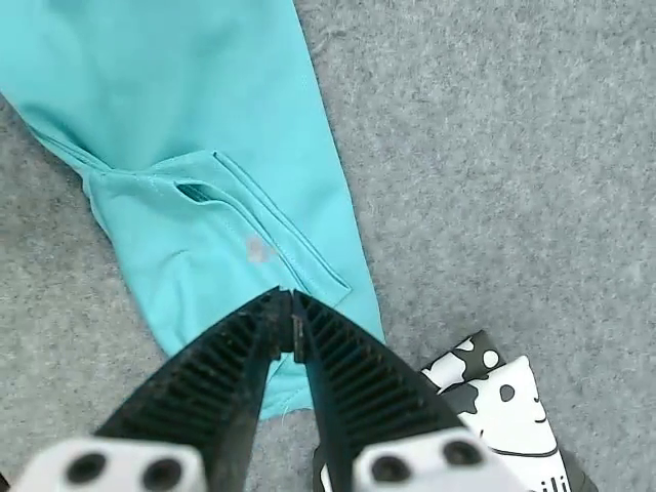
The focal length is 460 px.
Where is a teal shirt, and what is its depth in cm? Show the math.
Pixel: (182, 108)
Edges: (88, 195), (330, 133)
Apparent size = sqrt((330 - 88)^2 + (195 - 133)^2) = 250 px
Physical size: about 12.4 cm
Depth = focal length * physical size / apparent size = 460 * 12.4 / 250 = 22.8 cm
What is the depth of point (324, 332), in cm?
11.4
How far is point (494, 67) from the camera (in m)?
0.246
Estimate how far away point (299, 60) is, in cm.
23.0
